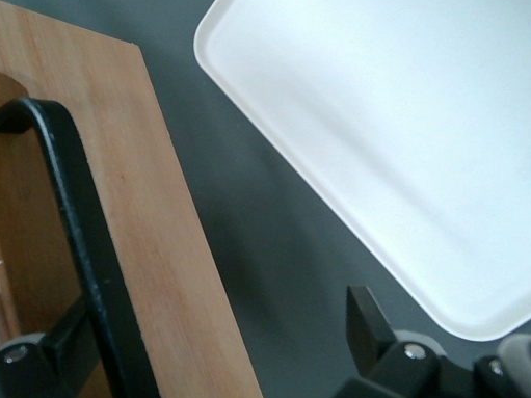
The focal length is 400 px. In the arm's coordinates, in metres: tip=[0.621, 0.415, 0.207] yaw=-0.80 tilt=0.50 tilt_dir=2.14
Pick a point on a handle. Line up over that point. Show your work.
Handle: pixel (68, 197)
Going straight down, the gripper lands at: (361, 205)
Offset right in the image ≈ -0.029 m
Offset up in the image ≈ 0.042 m
Image right, in the arm's axes = (cos(yaw), sin(yaw)) = (cos(-0.80), sin(-0.80)) = (0.697, -0.717)
Image up, in the arm's axes = (-sin(yaw), cos(yaw)) = (0.717, 0.697)
Move = offset right * image right + offset up * image up = -0.029 * (0.697, -0.717) + 0.042 * (0.717, 0.697) = (0.010, 0.050) m
Target = tip + move = (0.621, 0.415) + (0.010, 0.050) = (0.631, 0.465) m
Distance to move = sqrt(0.010^2 + 0.050^2) = 0.051 m
Lined up to begin with (within 0.02 m)? 0.051 >= 0.02, so no
